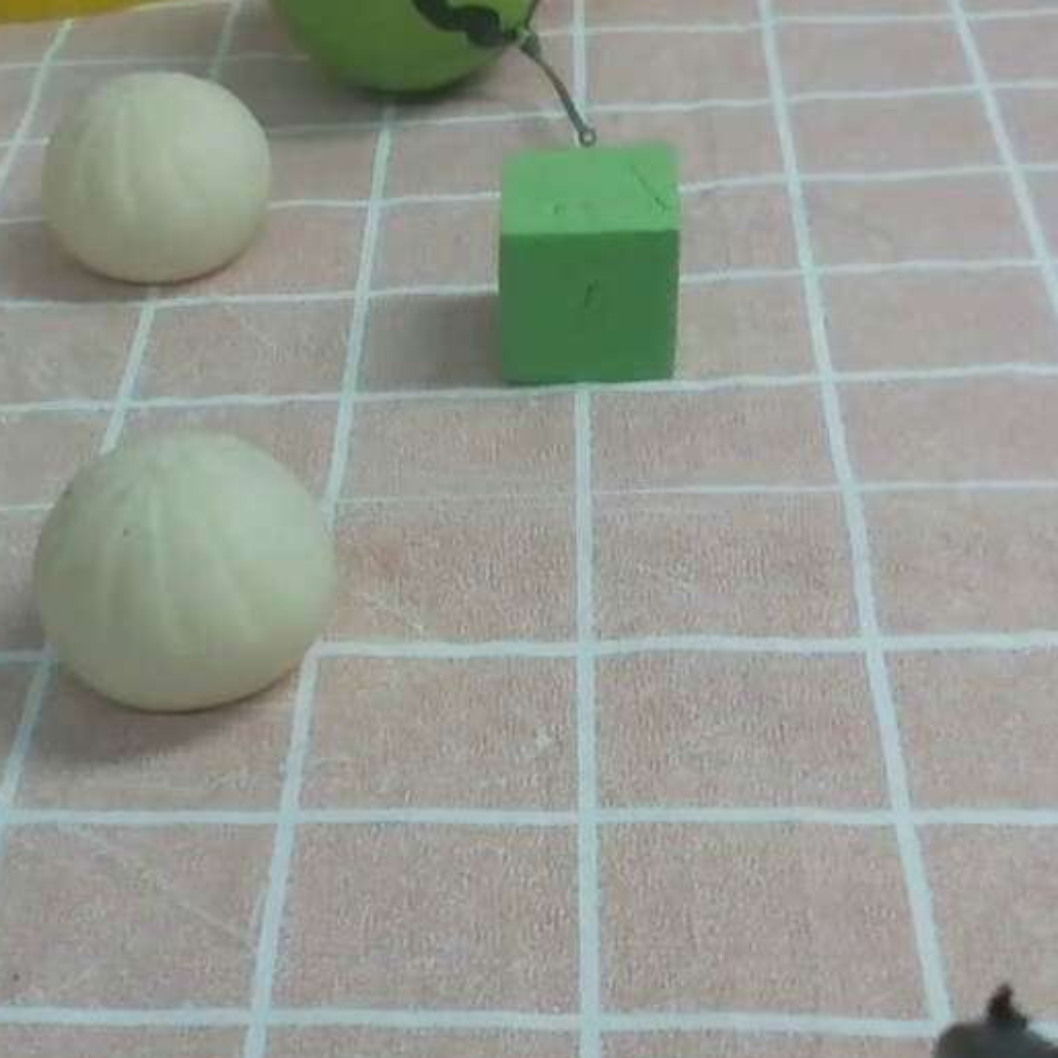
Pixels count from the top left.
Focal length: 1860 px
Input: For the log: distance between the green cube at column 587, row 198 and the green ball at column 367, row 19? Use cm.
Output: Roughly 11.4 centimeters in a straight line.
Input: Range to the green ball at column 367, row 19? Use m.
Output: 0.465 meters, roughly.
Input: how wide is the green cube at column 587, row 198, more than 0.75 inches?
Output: Yes.
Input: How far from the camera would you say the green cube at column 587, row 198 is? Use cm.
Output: Somewhere near 38.3 centimeters.
